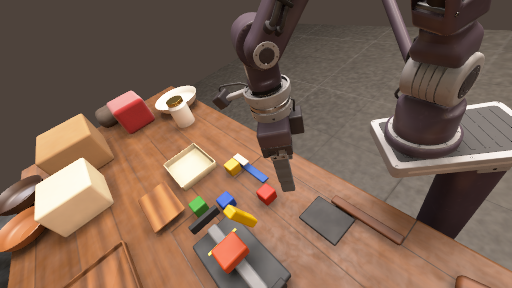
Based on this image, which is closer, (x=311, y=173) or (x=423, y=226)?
(x=423, y=226)

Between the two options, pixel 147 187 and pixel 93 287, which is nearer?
pixel 93 287

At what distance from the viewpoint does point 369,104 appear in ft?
6.78

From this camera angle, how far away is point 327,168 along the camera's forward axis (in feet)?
5.47

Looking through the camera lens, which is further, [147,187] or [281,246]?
[147,187]

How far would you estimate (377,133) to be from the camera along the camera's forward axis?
49.4cm

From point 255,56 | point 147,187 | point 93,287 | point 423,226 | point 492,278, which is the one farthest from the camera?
point 147,187

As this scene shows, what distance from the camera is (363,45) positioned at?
2.94 metres

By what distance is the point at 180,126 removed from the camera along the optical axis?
1094mm

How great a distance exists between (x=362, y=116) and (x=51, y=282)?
2.14 metres

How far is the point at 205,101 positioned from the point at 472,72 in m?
2.83

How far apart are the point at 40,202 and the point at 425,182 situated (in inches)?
75.02

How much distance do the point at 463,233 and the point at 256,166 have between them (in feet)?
3.93

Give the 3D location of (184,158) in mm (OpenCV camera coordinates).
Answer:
(-297, 60, 922)

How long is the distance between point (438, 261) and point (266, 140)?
1.537 feet

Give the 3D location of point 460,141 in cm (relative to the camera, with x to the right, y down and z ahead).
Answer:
(36.8, -0.4, 40.0)

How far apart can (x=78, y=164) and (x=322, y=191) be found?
0.91m

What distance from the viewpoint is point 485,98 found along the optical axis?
1.77 metres

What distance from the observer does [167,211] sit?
71.6 cm

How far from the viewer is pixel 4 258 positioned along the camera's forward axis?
183.6cm

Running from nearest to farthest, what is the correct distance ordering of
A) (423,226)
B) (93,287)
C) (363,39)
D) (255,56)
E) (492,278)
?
(255,56) → (492,278) → (423,226) → (93,287) → (363,39)

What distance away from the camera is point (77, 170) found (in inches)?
32.63

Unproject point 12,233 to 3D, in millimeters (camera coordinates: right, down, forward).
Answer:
(-914, 336, 834)
